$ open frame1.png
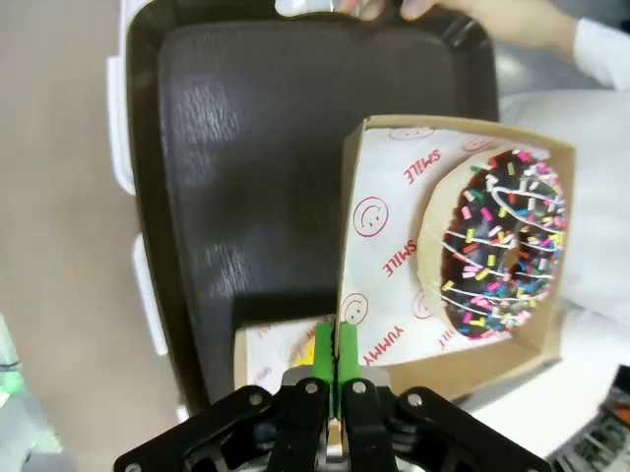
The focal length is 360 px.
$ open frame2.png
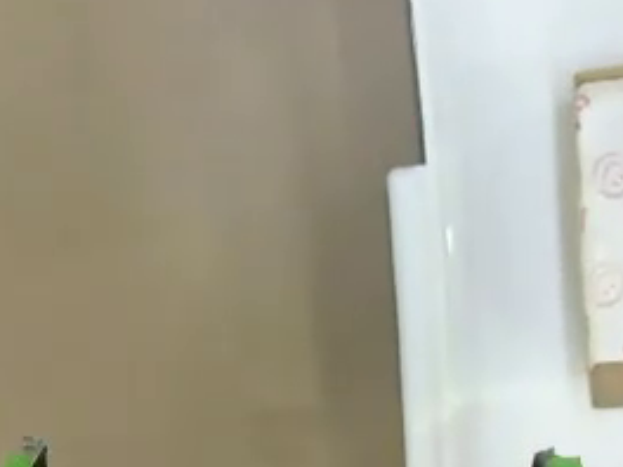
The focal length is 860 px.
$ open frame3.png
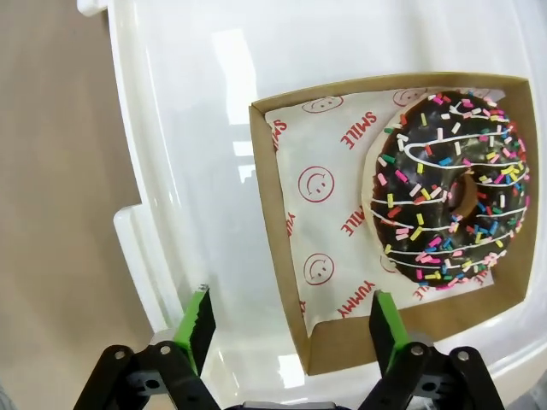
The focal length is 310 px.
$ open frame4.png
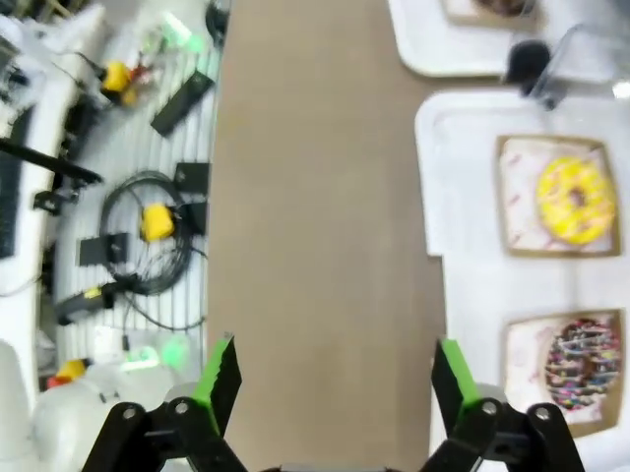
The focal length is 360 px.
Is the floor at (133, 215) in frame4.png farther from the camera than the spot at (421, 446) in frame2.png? yes
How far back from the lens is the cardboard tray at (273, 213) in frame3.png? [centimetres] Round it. 14
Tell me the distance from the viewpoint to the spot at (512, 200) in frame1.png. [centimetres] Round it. 12
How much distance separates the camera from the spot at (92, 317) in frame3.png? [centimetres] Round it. 18
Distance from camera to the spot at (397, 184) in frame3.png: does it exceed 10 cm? yes
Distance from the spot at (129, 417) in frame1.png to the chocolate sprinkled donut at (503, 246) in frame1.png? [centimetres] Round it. 55
